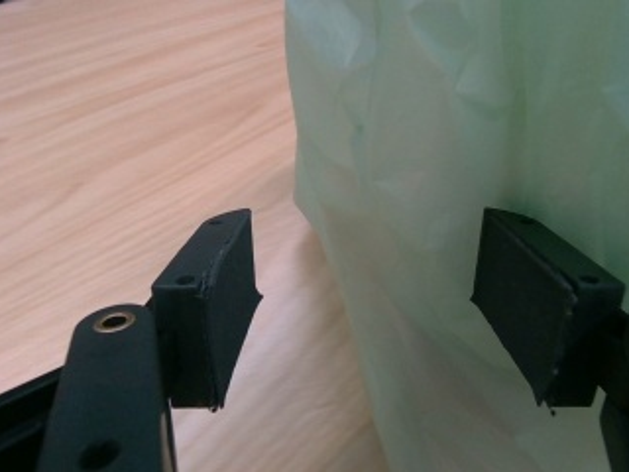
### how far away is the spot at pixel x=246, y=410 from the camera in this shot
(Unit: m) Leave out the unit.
0.151

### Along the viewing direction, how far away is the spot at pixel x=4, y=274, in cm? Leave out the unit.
18.8

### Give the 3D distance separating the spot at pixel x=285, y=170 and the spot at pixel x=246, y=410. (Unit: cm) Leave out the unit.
12.4

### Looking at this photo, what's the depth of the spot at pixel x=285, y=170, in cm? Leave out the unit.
22.9

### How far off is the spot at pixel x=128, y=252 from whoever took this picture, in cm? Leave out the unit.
19.5

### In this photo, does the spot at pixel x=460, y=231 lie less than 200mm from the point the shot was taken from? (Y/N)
Y

